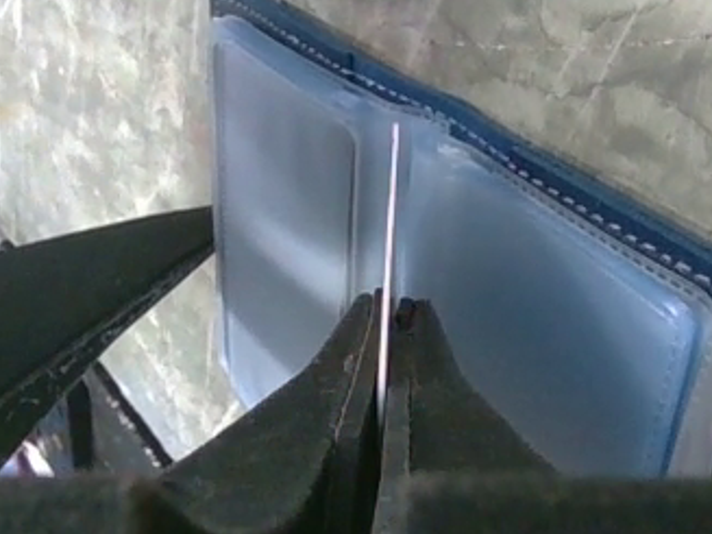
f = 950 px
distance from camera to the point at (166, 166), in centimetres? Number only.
27.6
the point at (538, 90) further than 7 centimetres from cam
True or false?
true
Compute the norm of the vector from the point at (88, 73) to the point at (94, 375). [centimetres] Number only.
13.5
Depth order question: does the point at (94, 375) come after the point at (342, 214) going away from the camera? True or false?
true
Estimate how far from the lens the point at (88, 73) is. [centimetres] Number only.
31.2
